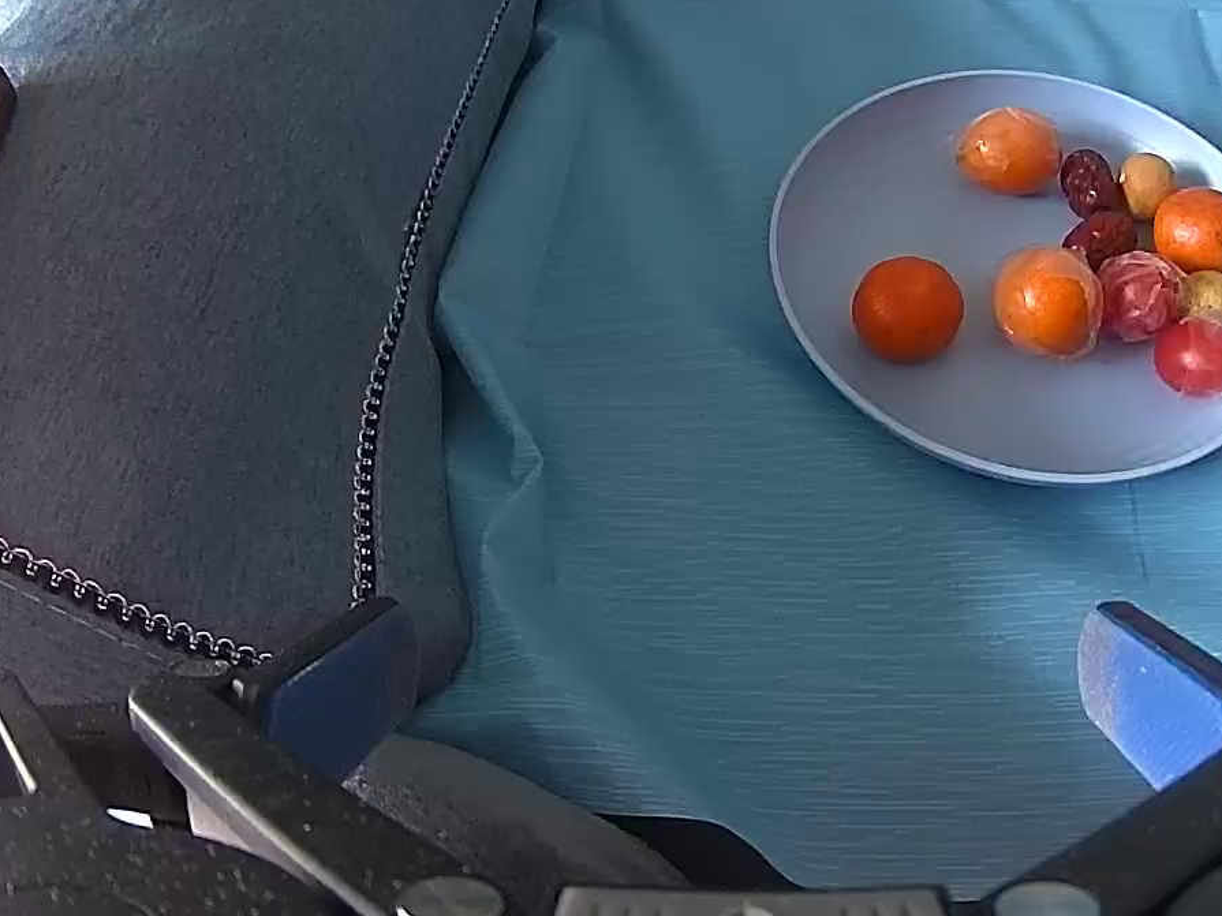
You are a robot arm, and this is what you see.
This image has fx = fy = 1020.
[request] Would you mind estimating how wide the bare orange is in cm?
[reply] 3.9
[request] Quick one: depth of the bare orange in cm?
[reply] 33.9
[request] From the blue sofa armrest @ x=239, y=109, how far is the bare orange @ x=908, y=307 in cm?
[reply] 22.4
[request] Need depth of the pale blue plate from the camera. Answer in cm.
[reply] 39.1
